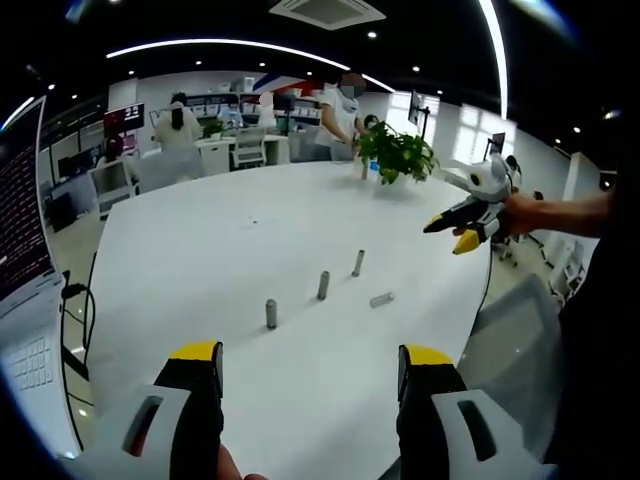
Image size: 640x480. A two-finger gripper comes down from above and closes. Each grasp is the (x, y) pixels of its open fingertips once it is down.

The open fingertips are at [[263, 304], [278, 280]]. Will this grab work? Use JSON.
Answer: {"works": false, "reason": "misses"}

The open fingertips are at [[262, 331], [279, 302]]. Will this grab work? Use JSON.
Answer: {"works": true}

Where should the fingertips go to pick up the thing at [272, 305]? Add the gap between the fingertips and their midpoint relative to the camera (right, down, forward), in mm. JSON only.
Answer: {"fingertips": [[254, 318], [289, 313]], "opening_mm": 53, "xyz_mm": [-62, 96, 292]}

